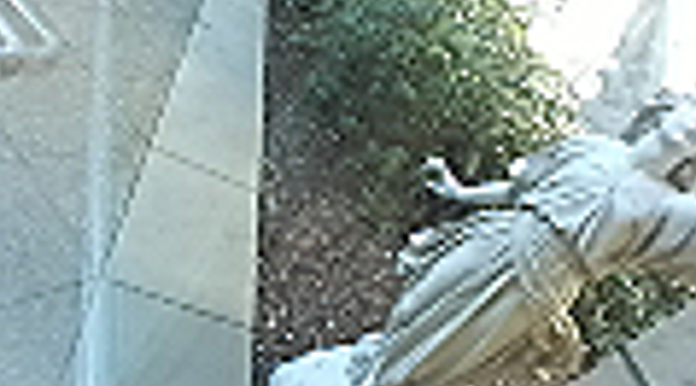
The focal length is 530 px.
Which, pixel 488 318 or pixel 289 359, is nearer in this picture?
pixel 488 318

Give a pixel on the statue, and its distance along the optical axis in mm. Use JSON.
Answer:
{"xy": [517, 254], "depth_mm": 950}

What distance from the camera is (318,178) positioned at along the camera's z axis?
217.4 centimetres

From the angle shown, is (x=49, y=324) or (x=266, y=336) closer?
(x=49, y=324)

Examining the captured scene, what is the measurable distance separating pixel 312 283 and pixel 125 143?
776mm

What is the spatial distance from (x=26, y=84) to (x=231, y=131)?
73.2cm

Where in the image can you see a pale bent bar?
[14, 20]

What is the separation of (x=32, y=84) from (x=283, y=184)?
35.90 inches

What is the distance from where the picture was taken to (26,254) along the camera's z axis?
1237mm

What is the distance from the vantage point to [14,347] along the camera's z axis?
1.094 meters

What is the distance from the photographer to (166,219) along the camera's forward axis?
158.6 cm

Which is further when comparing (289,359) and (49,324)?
(289,359)

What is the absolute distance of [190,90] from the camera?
6.833 ft

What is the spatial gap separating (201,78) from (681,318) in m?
1.975

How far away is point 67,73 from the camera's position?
1.703m

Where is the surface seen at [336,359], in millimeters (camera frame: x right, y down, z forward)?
(-31, 417, 1322)

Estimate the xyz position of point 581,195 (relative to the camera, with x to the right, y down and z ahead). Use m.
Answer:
(0.393, 0.005, 0.914)

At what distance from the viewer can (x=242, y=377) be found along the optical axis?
4.574 feet

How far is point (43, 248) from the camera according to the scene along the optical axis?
1.276 m
